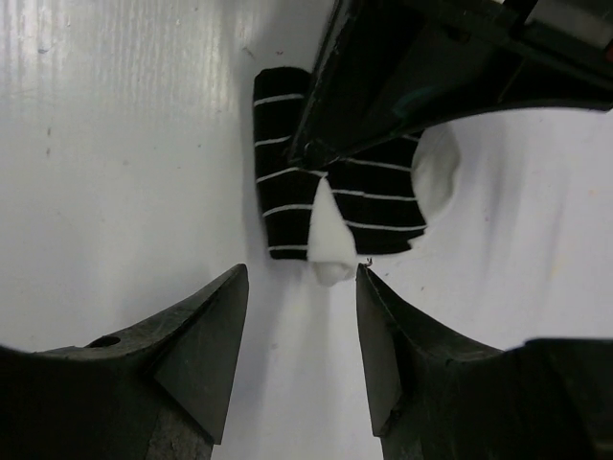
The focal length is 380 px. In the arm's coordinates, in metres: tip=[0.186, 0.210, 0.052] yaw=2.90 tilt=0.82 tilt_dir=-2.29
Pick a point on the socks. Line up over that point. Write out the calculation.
Socks: pixel (280, 182)
Going straight down, the gripper lands at: (278, 259)
Error right in the picture ≈ 0.002 m
Error up in the picture ≈ 0.034 m
Picture right, in the arm's axes = (cos(yaw), sin(yaw)) = (cos(2.90), sin(2.90)) = (-0.971, 0.239)
Picture up, in the arm's axes = (-sin(yaw), cos(yaw)) = (-0.239, -0.971)
Move = error right * picture right + error up * picture up = 0.002 * (-0.971, 0.239) + 0.034 * (-0.239, -0.971) = (-0.010, -0.033) m
New position = tip + move = (0.186, 0.210) + (-0.010, -0.033) = (0.176, 0.177) m
Distance to move = sqrt((-0.010)^2 + (-0.033)^2) = 0.034 m
Lined up before the move (within 0.02 m)? 0.034 >= 0.02, so no
